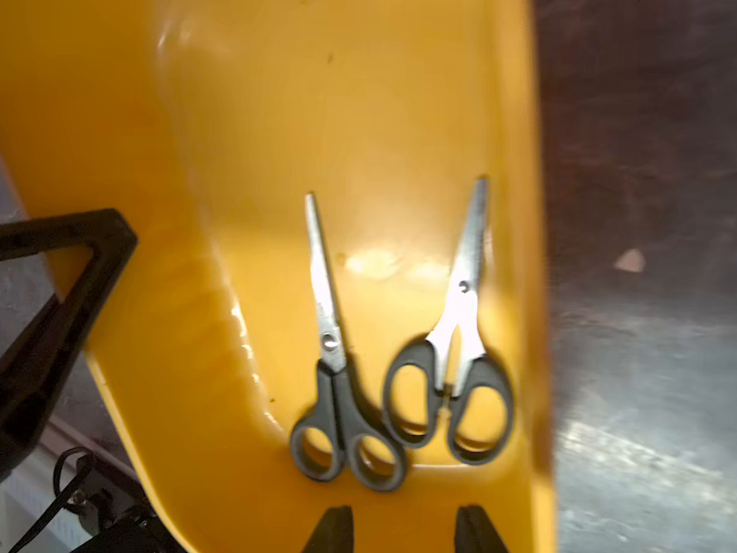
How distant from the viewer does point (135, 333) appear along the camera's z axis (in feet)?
0.625

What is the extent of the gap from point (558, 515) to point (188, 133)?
0.781 feet

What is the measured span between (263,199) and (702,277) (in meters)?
0.183

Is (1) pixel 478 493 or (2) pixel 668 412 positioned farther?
(1) pixel 478 493

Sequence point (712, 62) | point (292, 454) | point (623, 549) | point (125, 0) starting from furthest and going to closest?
point (292, 454) > point (125, 0) > point (623, 549) > point (712, 62)

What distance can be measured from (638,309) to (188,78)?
0.704 feet

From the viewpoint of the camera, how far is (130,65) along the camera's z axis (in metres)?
0.192

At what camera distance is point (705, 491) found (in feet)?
0.467

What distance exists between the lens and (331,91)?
174 mm

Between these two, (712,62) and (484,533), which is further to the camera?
(712,62)

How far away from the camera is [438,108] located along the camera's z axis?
15.8 cm

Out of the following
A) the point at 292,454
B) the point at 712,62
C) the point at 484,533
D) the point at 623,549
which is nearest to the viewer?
the point at 484,533

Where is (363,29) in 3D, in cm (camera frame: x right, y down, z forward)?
(-0.1, -8.8, 16.3)

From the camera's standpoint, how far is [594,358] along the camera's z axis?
0.157 m

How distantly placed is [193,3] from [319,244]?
11.0 cm

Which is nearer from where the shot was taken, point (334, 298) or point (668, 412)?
point (668, 412)

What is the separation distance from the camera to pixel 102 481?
1.145 feet

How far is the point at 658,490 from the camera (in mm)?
150

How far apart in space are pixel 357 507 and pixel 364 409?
4.6 cm

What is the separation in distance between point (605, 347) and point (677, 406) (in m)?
0.032

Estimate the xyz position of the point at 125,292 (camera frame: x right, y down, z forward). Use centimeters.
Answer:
(-10.6, 0.7, 18.8)

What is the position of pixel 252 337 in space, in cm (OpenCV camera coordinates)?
(-6.2, 3.2, 22.5)

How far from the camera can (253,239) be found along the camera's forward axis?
208mm
